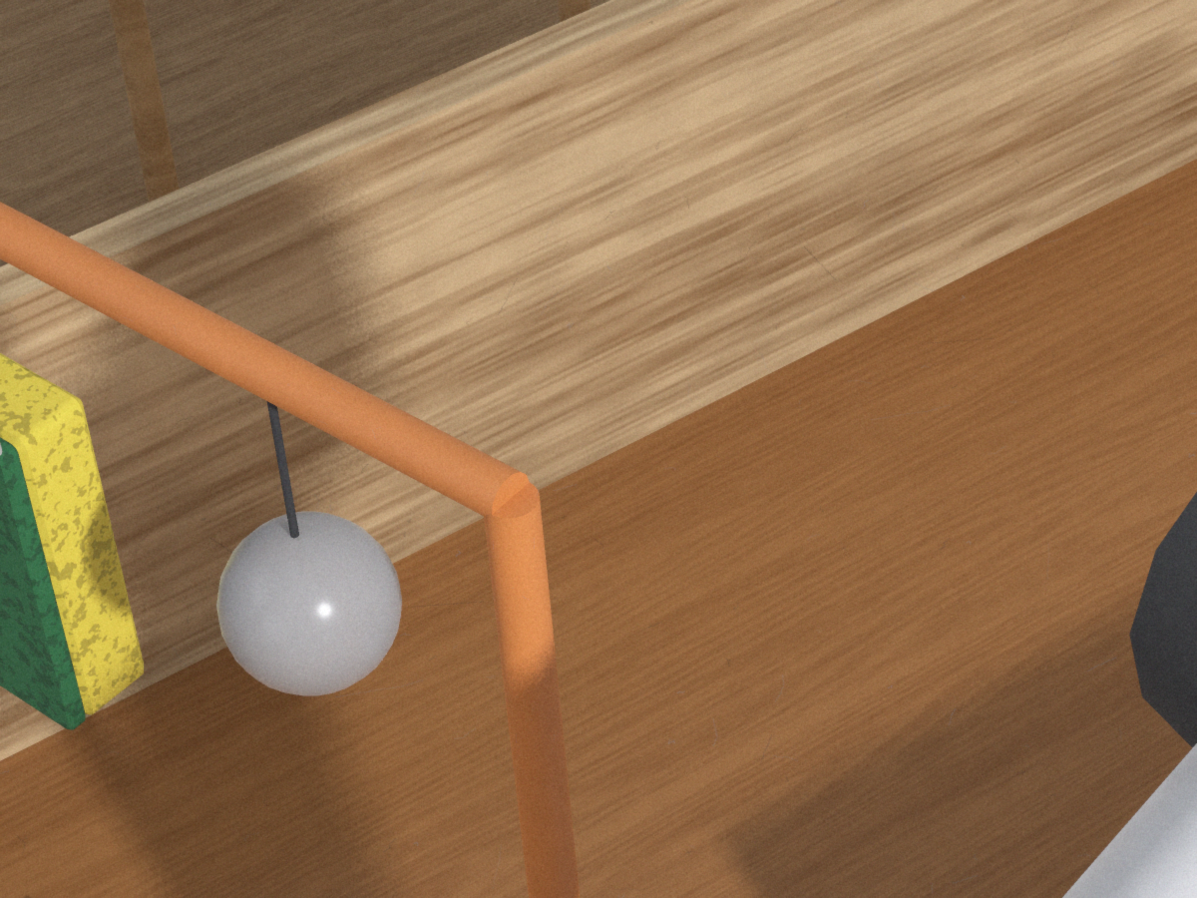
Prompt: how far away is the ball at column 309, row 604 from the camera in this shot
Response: About 709mm.

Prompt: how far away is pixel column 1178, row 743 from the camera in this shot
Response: About 1213mm.

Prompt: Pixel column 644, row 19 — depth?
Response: About 1226mm.

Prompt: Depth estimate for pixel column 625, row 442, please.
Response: About 1358mm.

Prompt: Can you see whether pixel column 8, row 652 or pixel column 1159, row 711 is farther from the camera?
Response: Pixel column 8, row 652.

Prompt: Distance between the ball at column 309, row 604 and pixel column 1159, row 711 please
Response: About 253mm.

